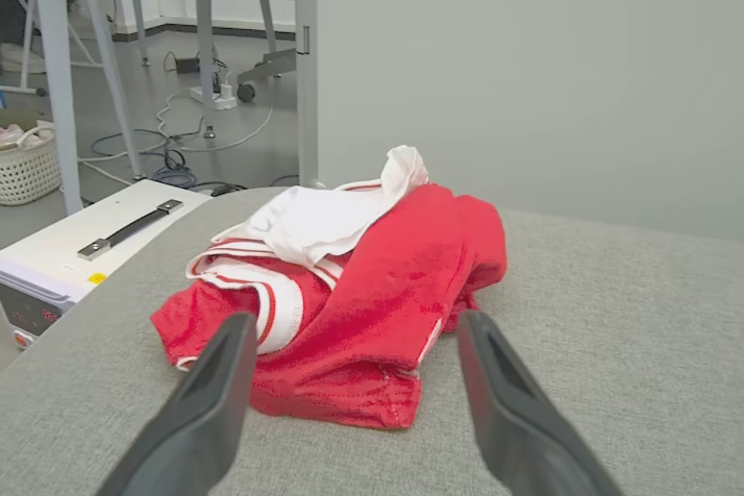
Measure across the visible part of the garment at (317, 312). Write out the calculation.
Actual size ≈ 17.7 cm
Edge pixels: (257, 410), (417, 152)
Apparent size = √((417 − 257)² + (410 − 152)²) = 304 px
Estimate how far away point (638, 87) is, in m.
0.57
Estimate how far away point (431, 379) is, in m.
0.28
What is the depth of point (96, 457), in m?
0.24
